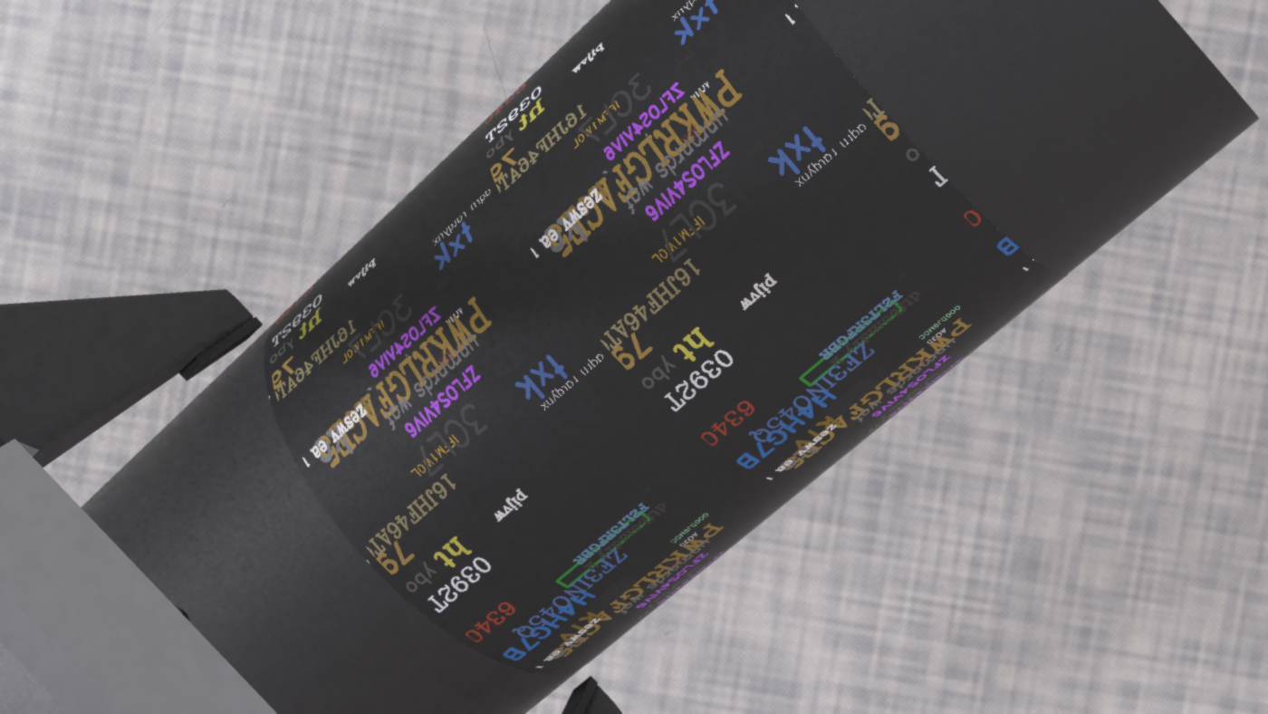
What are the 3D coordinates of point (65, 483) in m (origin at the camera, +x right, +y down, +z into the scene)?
(-0.161, 0.036, 0.539)

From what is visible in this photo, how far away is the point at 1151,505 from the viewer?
1.770 ft

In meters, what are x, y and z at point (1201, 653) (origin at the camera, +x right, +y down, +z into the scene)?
(0.161, 0.084, 0.540)

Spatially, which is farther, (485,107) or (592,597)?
(485,107)

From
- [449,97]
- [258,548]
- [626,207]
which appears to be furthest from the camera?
[449,97]

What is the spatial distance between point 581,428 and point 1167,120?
0.339ft

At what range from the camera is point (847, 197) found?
292 mm

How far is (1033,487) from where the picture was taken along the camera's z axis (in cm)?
53.9

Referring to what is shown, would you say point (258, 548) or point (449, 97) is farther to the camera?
point (449, 97)

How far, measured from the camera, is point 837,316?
0.30m

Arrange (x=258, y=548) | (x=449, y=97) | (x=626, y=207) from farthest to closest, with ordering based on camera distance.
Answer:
(x=449, y=97), (x=258, y=548), (x=626, y=207)

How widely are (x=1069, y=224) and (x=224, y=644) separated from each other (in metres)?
0.16

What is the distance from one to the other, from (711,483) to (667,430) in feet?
0.05

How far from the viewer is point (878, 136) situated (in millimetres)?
288

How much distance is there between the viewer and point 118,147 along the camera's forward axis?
53.6 centimetres

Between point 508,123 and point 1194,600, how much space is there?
0.30 m

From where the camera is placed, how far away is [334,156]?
0.54 m

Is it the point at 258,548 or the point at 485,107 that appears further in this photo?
the point at 485,107

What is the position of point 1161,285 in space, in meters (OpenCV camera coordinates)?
(0.149, -0.020, 0.538)

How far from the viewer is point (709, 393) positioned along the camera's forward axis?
306 millimetres

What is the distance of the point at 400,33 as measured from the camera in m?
0.54

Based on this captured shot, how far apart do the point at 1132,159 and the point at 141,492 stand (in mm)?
184
